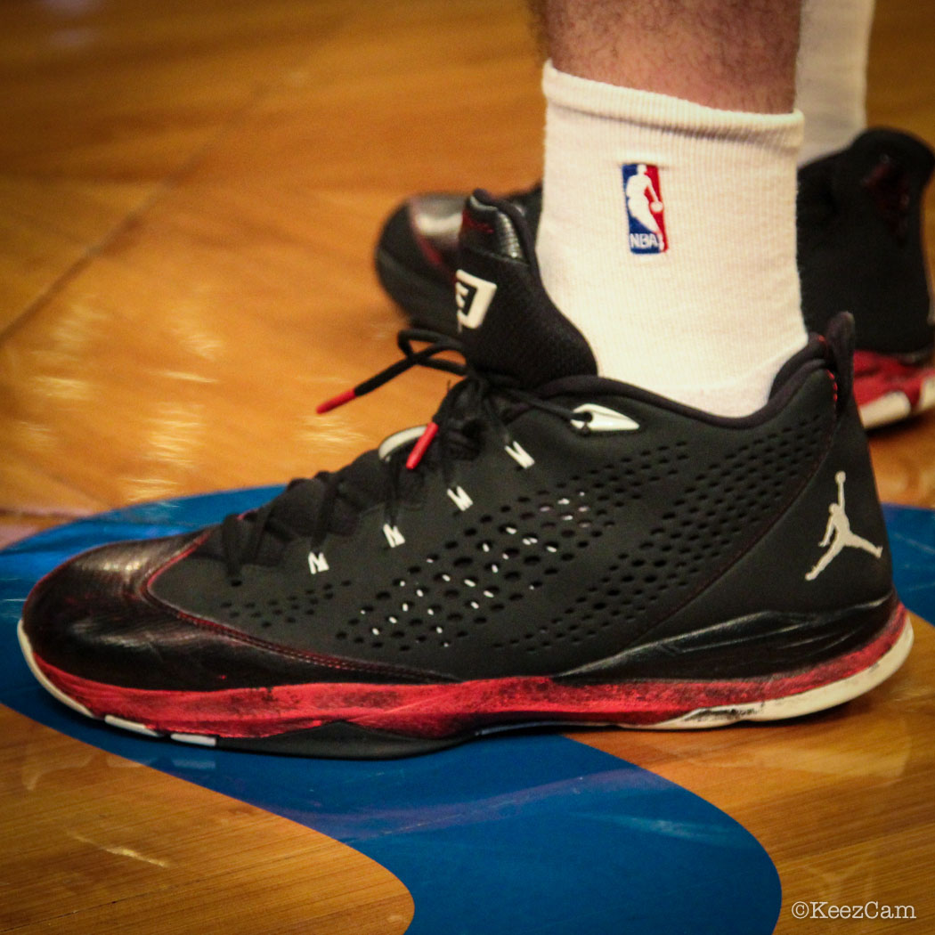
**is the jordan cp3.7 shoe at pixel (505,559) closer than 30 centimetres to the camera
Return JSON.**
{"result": false}

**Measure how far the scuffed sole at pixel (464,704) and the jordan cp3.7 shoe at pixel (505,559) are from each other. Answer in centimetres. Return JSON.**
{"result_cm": 5.6}

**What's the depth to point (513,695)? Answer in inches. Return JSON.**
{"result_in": 24.2}

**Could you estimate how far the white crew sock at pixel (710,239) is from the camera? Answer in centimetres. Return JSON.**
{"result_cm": 58.1}

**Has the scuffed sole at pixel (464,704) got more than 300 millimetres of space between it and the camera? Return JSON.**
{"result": true}

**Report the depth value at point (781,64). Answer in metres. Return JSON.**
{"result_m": 0.571}

